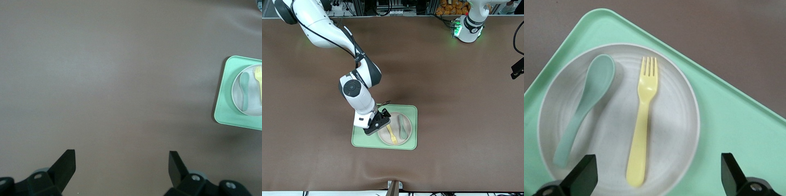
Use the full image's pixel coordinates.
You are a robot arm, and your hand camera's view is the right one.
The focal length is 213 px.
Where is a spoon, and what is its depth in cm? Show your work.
Position in the image: (585, 108)
Edges: (563, 167), (608, 55)
Span in the image = sqrt((608 - 563)^2 + (167 - 55)^2) = 121 px
Real span ≈ 14.2 cm
Depth = focal length * real span / span in the image = 213 * 14.2 / 121 = 25.0 cm
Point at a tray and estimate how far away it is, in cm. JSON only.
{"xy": [743, 136], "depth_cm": 25.9}
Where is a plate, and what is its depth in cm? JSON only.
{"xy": [672, 108], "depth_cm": 26.5}
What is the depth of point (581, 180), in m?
0.124
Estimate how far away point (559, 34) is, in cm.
30.4
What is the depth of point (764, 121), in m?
0.261
